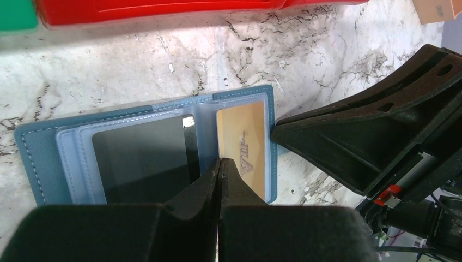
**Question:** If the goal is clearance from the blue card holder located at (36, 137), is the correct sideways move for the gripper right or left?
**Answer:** Right

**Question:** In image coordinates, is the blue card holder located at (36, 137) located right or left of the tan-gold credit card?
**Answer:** Left

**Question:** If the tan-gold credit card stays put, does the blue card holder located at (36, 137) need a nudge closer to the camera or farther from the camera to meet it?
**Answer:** Farther

